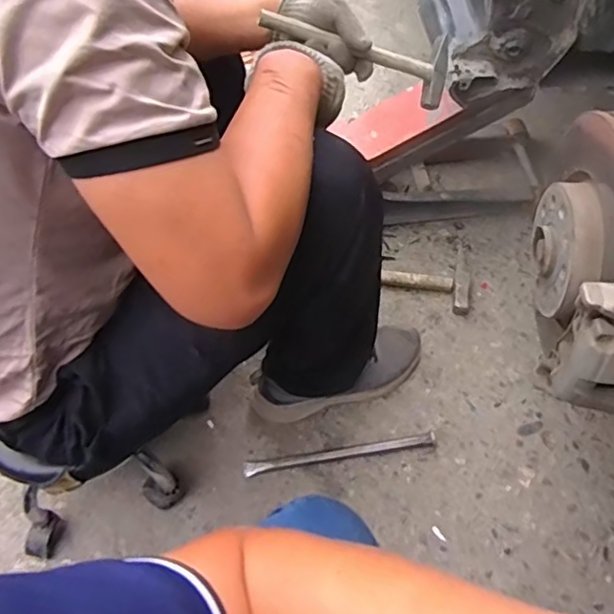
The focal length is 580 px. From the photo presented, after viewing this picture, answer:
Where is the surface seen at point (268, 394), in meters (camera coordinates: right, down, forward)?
(-0.058, 0.131, 0.883)

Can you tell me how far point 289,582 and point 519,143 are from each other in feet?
3.584

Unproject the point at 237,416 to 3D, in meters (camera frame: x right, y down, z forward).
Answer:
(-0.113, 0.175, 0.943)

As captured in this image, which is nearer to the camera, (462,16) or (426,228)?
(462,16)

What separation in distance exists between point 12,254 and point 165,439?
533mm

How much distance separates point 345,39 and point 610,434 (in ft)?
2.325

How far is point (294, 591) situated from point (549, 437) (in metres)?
0.726

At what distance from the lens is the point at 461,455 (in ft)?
2.968

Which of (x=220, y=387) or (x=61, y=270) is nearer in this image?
(x=61, y=270)

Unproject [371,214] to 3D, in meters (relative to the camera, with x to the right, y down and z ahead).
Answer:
(0.063, -0.090, 0.555)

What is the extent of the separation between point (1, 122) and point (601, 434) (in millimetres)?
907

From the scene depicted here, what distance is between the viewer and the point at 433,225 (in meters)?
1.134

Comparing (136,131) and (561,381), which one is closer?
(136,131)

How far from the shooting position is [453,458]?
2.962ft

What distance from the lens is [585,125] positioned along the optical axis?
0.631 m

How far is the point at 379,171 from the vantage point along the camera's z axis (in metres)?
1.033

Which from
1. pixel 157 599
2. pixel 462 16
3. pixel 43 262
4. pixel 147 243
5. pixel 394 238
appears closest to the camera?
pixel 157 599

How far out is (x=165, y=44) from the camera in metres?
0.357

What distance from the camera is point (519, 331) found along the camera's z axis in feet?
3.316

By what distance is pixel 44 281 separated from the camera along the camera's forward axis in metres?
0.492

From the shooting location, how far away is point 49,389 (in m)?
0.572

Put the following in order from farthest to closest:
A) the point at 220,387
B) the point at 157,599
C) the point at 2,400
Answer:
1. the point at 220,387
2. the point at 2,400
3. the point at 157,599

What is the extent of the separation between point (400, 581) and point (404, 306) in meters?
0.790
